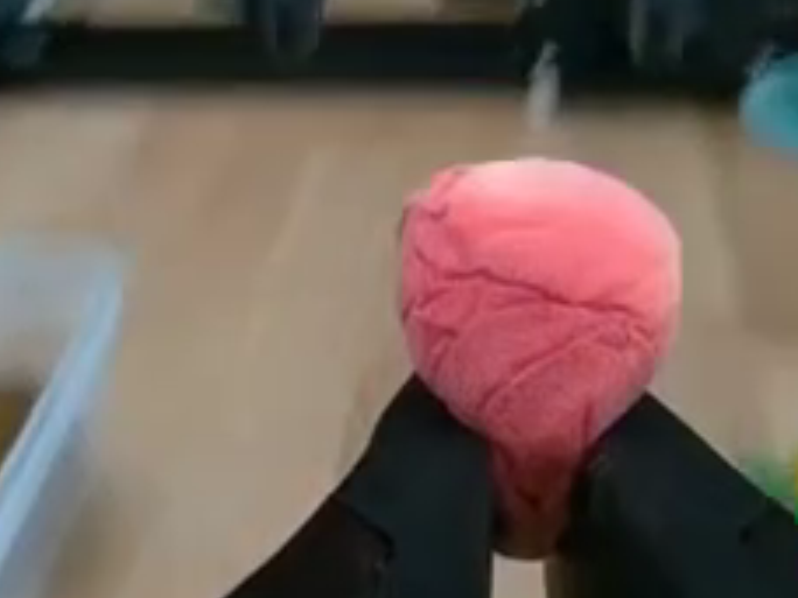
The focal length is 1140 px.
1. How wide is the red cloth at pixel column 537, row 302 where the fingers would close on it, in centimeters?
1.9
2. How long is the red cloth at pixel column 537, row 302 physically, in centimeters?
3.2
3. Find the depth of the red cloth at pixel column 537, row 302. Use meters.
0.089
